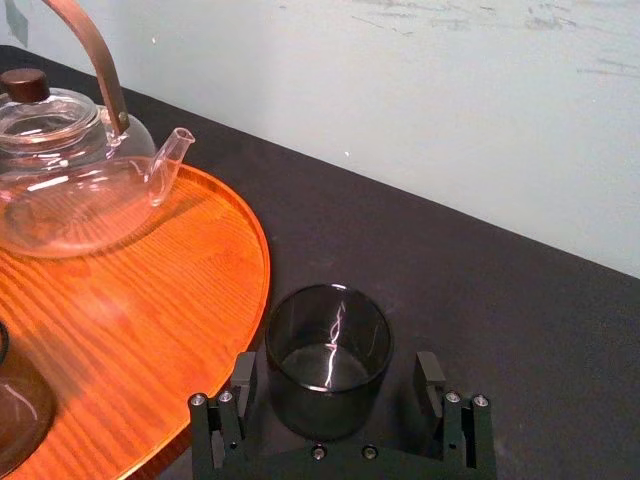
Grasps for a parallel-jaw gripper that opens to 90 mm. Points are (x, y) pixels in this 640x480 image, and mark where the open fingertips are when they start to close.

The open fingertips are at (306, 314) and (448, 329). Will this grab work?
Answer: No

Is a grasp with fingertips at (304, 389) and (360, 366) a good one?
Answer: No

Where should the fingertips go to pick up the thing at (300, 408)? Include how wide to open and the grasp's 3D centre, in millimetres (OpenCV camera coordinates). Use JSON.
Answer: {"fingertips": [[248, 352], [404, 372]], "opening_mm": 88, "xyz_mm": [2, 65, 220]}

